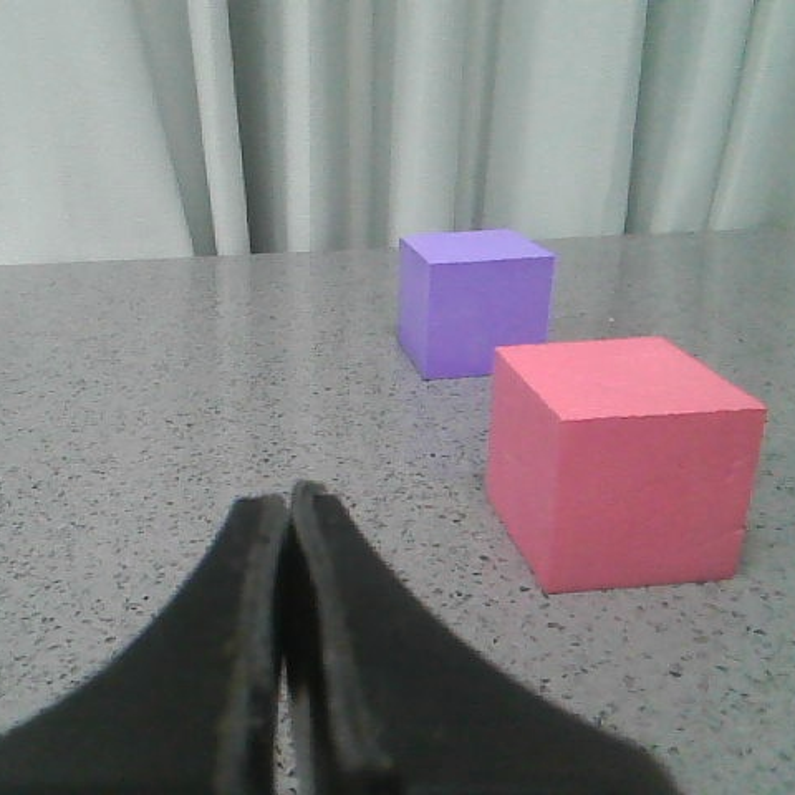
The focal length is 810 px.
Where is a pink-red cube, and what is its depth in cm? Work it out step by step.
Location: (623, 446)
Endpoints: (490, 471), (758, 455)
Size in pixels = sqrt((758 - 490)**2 + (471 - 455)**2) = 268 px
Real size ~ 8.4 cm
Depth = focal length * real size / size in pixels = 810 * 8.4 / 268 = 25.4 cm
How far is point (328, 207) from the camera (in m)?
0.67
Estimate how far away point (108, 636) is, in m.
0.24
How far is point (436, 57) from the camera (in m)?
0.61
